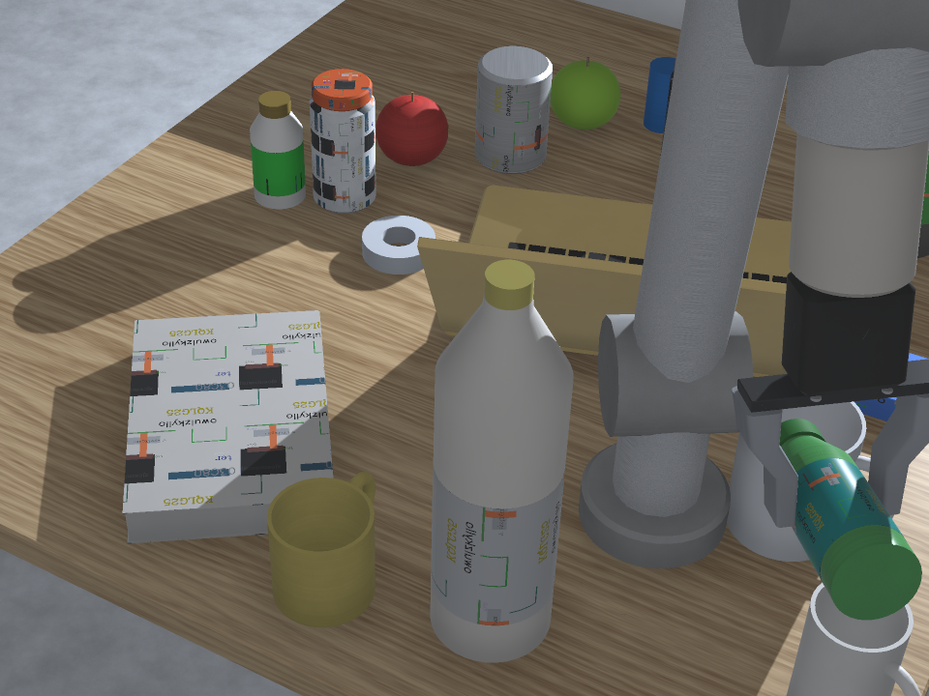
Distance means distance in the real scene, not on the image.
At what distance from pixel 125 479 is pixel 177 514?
5.2 cm

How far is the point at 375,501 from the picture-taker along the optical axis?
4.013 feet

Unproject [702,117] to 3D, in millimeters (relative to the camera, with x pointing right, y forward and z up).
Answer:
(141, 922, 137)

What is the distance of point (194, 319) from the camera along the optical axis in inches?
52.71

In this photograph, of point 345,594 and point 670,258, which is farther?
point 345,594

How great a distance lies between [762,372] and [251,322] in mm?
441

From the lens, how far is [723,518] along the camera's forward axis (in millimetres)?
1175

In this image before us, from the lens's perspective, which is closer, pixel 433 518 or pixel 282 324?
pixel 433 518

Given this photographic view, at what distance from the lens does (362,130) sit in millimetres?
1466

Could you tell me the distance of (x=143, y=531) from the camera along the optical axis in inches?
46.35

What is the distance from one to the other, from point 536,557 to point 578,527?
0.543 feet

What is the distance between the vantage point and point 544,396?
95.9 cm

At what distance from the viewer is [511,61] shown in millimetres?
1543

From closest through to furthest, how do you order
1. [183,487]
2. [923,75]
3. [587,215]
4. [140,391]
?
1. [923,75]
2. [183,487]
3. [140,391]
4. [587,215]

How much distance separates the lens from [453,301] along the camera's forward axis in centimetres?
129.2

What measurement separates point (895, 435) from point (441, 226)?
0.816 metres

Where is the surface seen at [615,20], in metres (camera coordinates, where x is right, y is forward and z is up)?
(0.179, 1.847, 0.388)

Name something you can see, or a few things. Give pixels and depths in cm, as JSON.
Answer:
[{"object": "can", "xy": [513, 109], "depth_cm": 153.4}, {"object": "bottle", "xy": [498, 474], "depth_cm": 98.4}]
